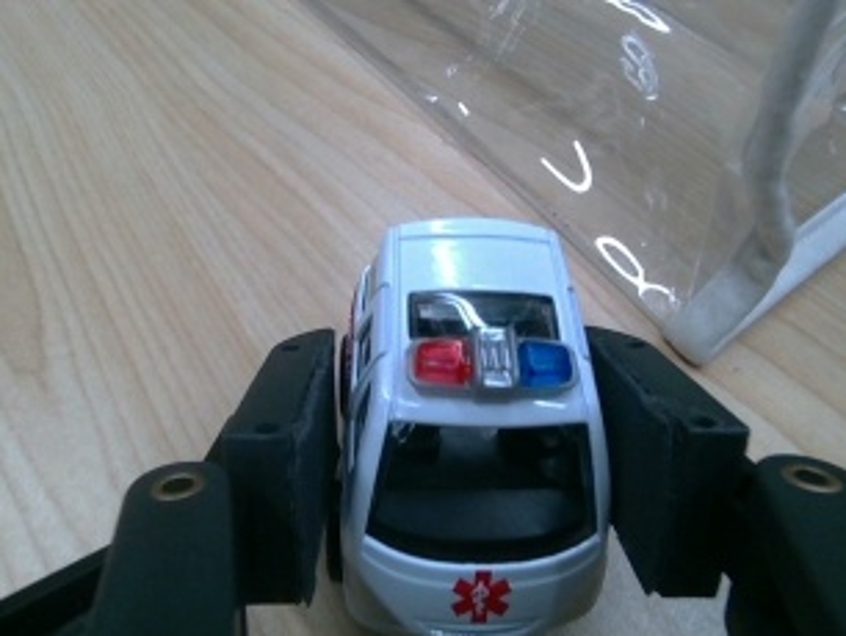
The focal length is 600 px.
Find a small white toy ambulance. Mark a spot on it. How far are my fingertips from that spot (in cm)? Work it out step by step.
Where the fingertips would meet: pixel (455, 366), depth ≈ 11.2 cm
Small white toy ambulance: pixel (468, 521), depth ≈ 7.1 cm
Ahead = object depth - fingertip depth = 7.1 - 11.2 = -4.1 cm
Right of the fingertips ≈ -0.2 cm
Down from the fingertips ≈ 1.6 cm
Distance = √(ahead² + right² + down²) = √((-4.1)² + (-0.2)² + 1.6²) = 4.4 cm
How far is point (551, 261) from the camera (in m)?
0.087
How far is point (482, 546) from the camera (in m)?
0.070
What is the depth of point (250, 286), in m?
0.135
